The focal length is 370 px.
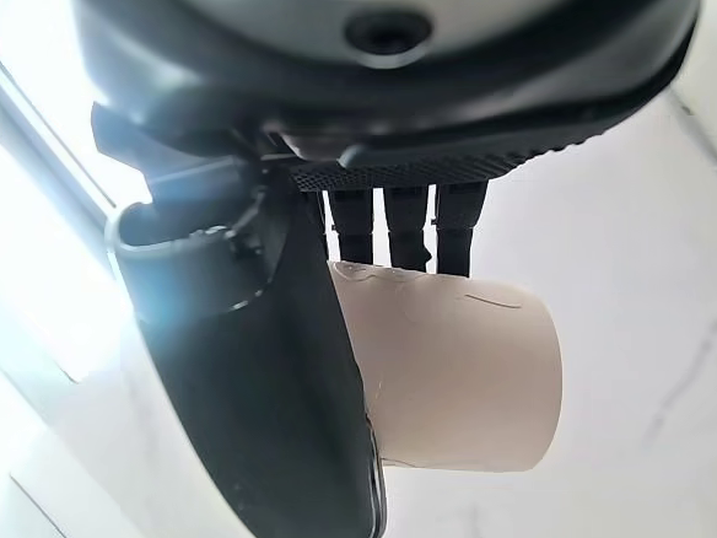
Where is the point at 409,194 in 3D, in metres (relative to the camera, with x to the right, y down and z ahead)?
(0.017, -0.025, 0.127)

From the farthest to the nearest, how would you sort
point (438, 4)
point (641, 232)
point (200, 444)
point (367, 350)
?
point (641, 232) > point (367, 350) > point (200, 444) > point (438, 4)

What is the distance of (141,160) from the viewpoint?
5.7 cm

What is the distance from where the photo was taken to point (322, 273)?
71 millimetres

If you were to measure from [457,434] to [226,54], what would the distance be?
0.11m

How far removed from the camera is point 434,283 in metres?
0.12

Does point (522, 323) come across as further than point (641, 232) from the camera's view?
No

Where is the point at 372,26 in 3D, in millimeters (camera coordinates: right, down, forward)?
(2, -30, 46)

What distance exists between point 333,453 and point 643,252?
0.56 meters

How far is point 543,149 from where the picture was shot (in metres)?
0.06

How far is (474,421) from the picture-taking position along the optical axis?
0.354 ft

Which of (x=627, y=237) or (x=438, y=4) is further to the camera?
(x=627, y=237)

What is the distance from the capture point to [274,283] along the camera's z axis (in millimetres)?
60

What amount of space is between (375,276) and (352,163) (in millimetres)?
64

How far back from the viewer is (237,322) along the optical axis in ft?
0.20

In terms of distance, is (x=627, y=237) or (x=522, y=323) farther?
(x=627, y=237)

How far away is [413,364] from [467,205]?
0.203ft

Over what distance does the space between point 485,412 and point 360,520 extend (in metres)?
0.05

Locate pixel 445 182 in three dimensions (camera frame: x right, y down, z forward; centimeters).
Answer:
(2.1, -2.1, 9.2)

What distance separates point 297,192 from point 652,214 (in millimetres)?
581

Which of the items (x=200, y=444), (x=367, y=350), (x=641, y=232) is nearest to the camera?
(x=200, y=444)

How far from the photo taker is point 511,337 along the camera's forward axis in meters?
0.12

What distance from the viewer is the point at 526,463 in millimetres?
115
